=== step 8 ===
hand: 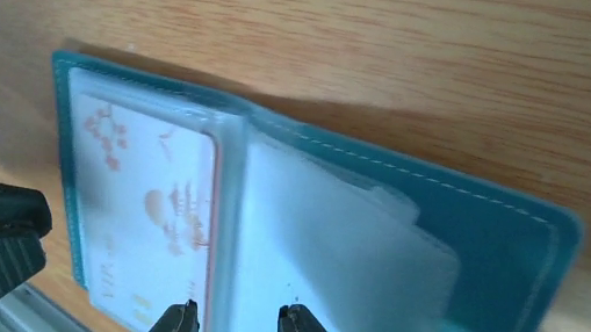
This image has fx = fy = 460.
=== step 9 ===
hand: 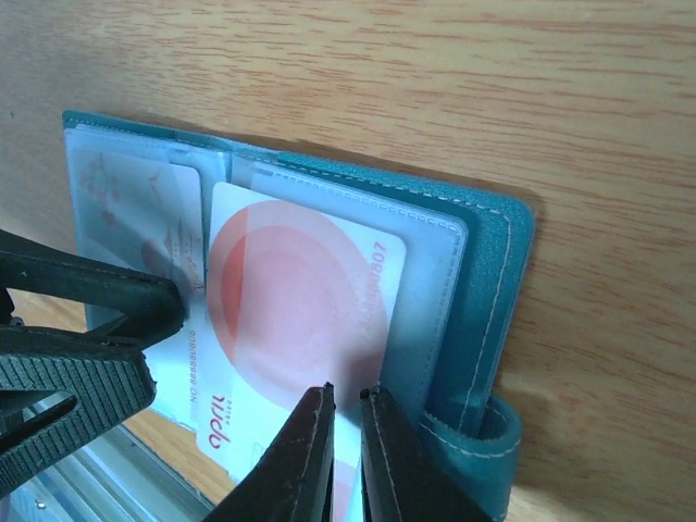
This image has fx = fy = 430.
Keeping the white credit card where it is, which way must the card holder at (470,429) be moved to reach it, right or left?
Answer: Left
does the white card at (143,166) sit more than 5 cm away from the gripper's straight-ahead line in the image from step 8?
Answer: No
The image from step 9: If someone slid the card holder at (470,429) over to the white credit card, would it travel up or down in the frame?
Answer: Up
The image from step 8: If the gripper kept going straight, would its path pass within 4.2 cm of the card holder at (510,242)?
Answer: No
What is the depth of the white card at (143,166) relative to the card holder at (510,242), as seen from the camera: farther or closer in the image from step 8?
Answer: Farther
